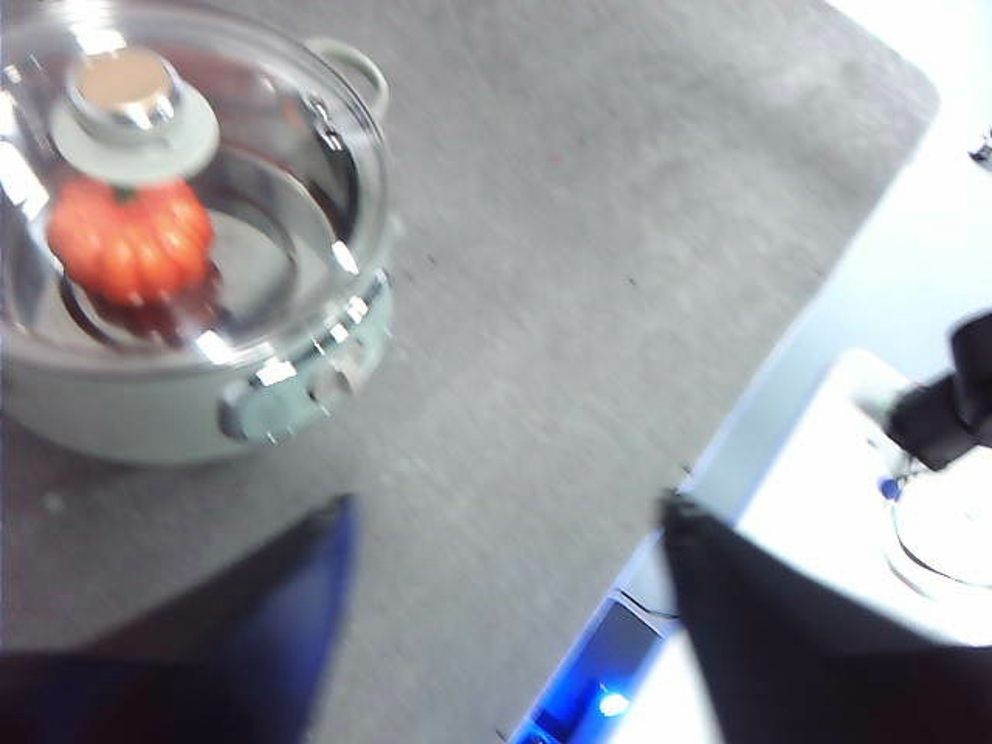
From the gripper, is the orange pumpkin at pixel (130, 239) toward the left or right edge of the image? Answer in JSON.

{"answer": "left"}

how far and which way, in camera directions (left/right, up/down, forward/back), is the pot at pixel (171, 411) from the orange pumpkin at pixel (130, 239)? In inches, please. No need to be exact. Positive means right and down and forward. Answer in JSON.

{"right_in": 2, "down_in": 4, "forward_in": -1}

